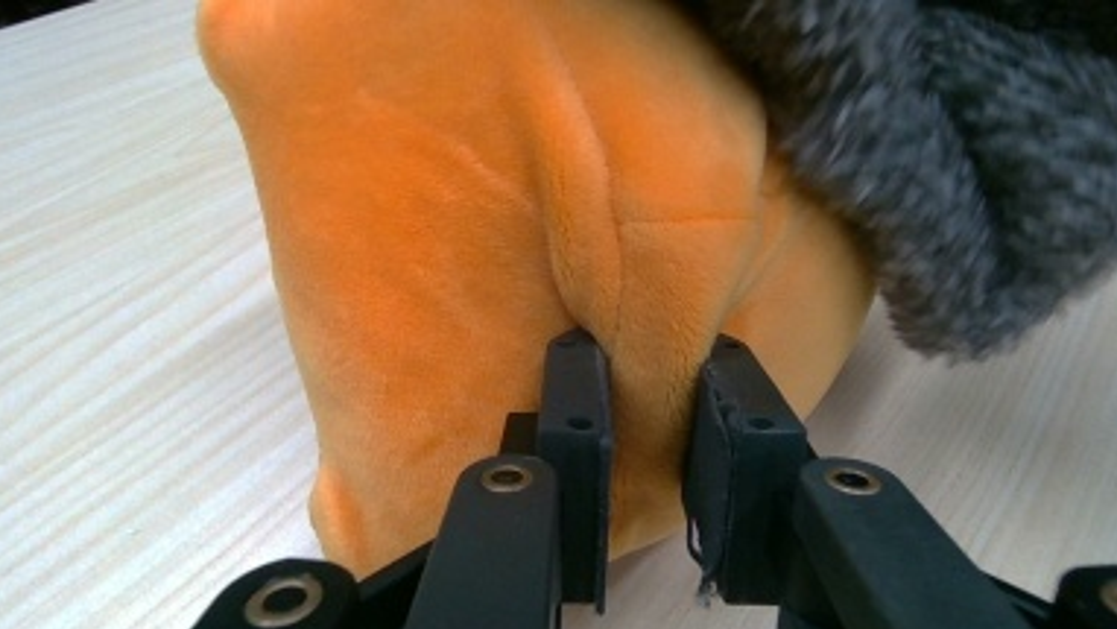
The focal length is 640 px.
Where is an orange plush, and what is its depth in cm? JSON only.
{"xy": [524, 182], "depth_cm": 8.7}
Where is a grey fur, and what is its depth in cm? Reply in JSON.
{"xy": [995, 138], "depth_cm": 10.0}
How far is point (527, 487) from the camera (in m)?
0.068
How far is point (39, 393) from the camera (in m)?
0.174
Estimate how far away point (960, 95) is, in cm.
10.0
